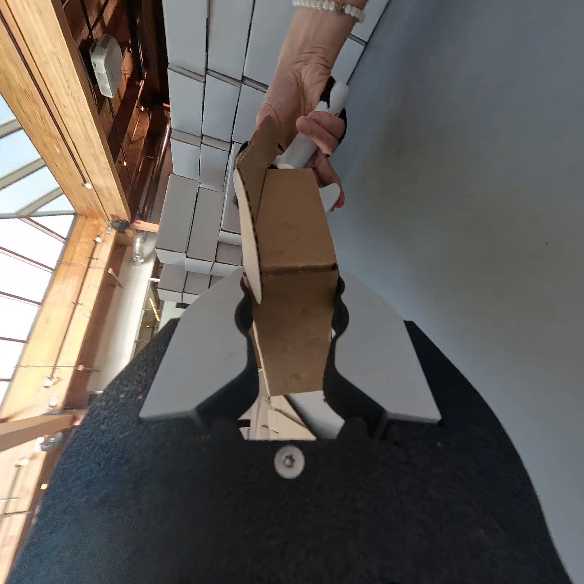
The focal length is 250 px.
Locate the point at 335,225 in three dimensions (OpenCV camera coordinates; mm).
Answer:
(68, -104, 385)

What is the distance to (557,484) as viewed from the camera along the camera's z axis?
0.124 metres

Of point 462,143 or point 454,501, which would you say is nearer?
point 454,501

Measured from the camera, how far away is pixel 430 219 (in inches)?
8.63

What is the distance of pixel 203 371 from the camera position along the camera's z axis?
71 millimetres

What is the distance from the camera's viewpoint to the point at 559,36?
0.148m

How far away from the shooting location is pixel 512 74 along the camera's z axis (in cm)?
17.0

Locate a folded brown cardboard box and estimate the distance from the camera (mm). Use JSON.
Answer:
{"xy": [293, 240], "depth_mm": 112}

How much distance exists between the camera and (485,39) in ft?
0.627

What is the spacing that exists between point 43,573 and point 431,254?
248mm

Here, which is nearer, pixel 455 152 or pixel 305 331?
pixel 305 331

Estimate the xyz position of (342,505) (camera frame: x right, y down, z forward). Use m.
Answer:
(0.009, 0.037, 0.043)

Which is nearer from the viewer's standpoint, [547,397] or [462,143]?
[547,397]

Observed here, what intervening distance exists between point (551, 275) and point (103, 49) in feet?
18.555

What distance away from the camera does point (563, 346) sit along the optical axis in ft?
0.425

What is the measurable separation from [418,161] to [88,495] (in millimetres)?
302

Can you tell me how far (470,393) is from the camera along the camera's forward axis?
6.6 cm

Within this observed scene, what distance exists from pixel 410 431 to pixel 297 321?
0.238 feet

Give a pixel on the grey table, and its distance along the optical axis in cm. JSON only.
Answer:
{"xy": [474, 220], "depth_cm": 18.1}
